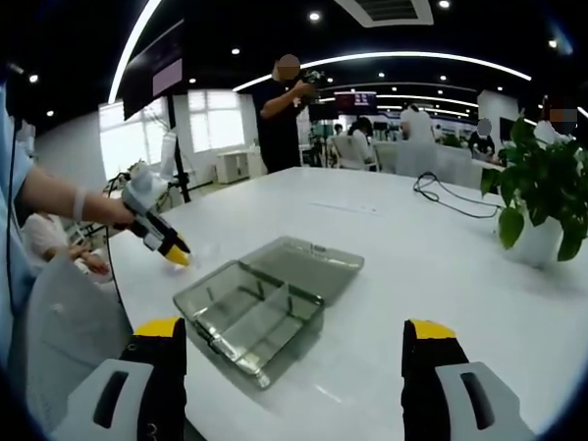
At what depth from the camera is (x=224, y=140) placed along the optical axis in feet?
16.295

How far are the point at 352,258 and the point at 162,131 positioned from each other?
16.564 feet

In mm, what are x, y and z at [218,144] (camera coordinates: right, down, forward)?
(-1938, -1959, 4855)

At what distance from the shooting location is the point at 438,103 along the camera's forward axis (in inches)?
160.26

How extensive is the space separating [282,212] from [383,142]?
1.572 m

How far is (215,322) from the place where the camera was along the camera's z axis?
0.240 metres

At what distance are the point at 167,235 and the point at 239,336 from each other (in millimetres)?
277

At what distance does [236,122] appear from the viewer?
5112 mm

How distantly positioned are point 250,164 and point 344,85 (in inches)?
131.49

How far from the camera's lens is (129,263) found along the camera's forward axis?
1.270 ft

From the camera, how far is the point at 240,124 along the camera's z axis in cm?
523.5

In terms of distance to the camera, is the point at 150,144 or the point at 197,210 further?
the point at 150,144

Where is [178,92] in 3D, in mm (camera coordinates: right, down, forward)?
(-2761, -3091, 3713)

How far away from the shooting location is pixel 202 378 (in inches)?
6.33

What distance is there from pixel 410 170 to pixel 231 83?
17.703 feet

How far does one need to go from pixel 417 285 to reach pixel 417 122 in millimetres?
2198

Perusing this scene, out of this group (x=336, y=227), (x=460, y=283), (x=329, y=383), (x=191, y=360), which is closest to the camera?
(x=329, y=383)

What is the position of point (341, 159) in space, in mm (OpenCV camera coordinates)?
(533, -695, 2251)

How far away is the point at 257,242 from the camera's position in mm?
445

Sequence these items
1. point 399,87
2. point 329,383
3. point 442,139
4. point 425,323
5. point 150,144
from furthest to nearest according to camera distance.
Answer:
point 399,87 → point 150,144 → point 442,139 → point 329,383 → point 425,323

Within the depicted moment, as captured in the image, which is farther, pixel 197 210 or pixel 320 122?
pixel 320 122

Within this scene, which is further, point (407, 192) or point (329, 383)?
point (407, 192)

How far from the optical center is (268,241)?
444mm
